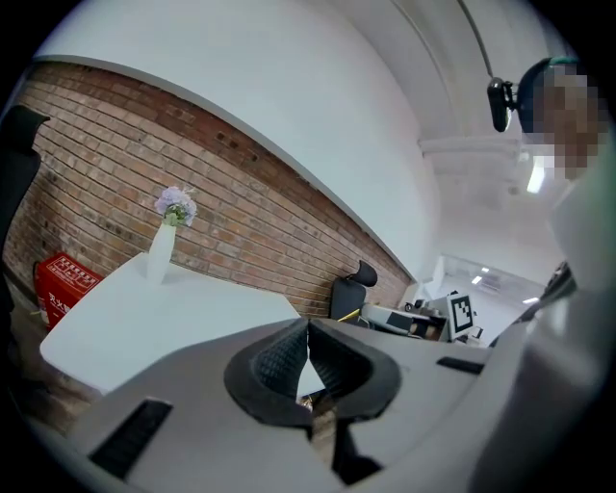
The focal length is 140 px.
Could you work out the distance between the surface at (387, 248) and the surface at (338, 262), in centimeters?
58.4 cm
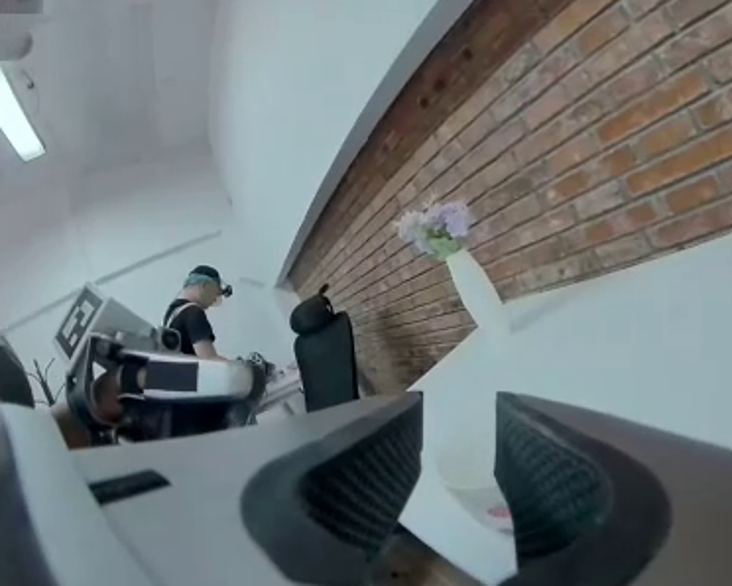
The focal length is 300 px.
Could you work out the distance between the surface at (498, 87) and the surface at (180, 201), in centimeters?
311.2 cm
